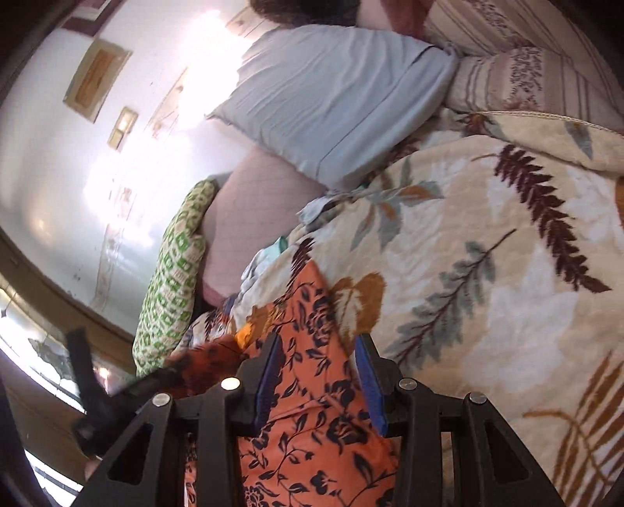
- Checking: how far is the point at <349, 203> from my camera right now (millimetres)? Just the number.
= 404
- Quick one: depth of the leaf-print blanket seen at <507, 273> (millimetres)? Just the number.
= 158
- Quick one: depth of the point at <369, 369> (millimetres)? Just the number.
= 87
